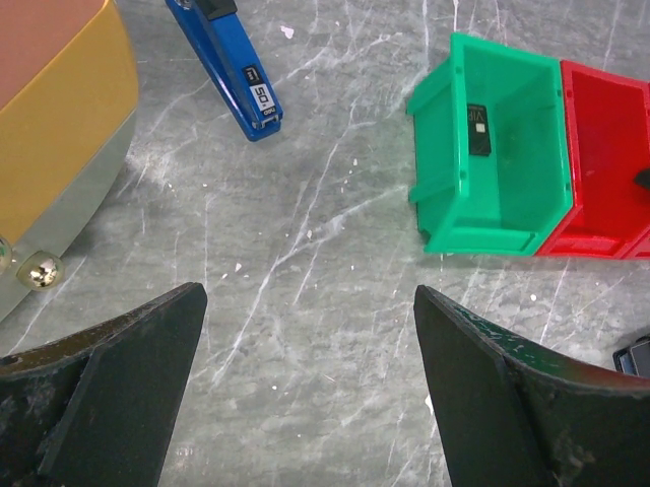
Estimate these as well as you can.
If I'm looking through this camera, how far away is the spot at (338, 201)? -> I'd say 0.361 m.
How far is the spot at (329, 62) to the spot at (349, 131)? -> Roughly 0.070 m.
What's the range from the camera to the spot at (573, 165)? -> About 0.351 m.
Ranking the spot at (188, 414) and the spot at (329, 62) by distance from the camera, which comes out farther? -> The spot at (329, 62) is further.
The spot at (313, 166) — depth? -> That's 0.357 m.
